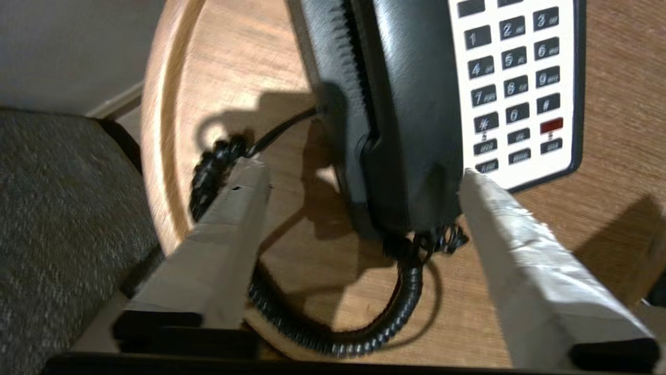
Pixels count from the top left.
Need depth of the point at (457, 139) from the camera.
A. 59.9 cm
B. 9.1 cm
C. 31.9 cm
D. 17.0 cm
D
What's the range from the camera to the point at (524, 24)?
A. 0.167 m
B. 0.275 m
A
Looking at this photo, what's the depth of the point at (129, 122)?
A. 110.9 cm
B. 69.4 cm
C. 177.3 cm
B
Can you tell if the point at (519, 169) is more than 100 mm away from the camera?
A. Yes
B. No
A
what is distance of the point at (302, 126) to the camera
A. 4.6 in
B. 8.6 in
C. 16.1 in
B
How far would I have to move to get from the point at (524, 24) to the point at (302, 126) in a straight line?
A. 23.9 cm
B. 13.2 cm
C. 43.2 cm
B
